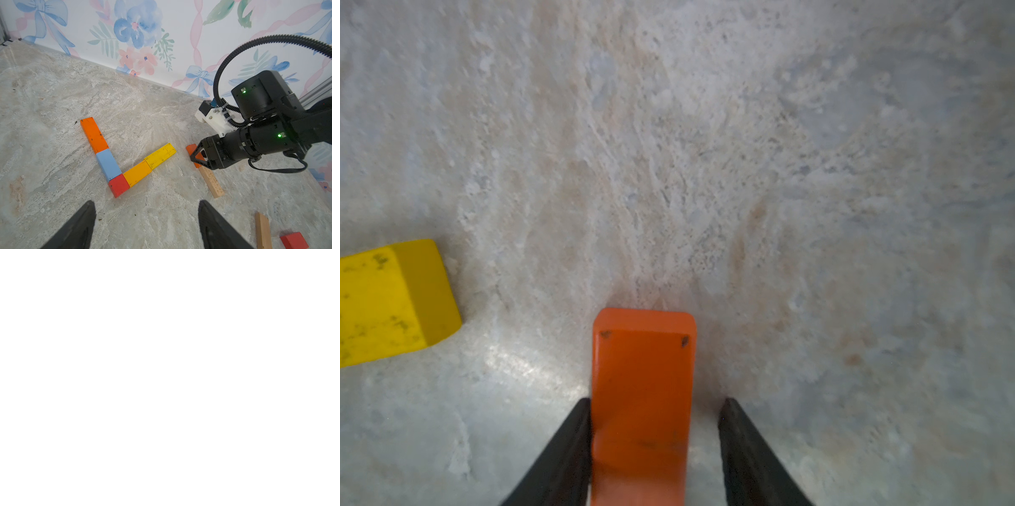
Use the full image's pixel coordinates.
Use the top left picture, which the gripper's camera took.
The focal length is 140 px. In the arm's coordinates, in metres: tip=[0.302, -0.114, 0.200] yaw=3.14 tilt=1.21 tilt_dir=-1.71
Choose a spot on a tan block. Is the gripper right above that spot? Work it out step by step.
Tan block: at (210, 180)
Going straight down, the gripper lands at: (109, 236)
Offset right in the picture ≈ 0.228 m
Offset up in the picture ≈ 0.107 m
Picture right, in the arm's axes = (cos(yaw), sin(yaw)) = (cos(3.14), sin(3.14)) = (-1.000, 0.002)
Picture up, in the arm's axes = (-sin(yaw), cos(yaw)) = (-0.002, -1.000)
Move = offset right * picture right + offset up * picture up = 0.228 * (-1.000, 0.002) + 0.107 * (-0.002, -1.000) = (-0.228, -0.107) m
New position = tip + move = (0.302, -0.114) + (-0.228, -0.107) = (0.074, -0.221) m
Distance to move = sqrt((-0.228)^2 + (-0.107)^2) = 0.252 m
Lined up (within 0.02 m)? 0.252 >= 0.02, so no
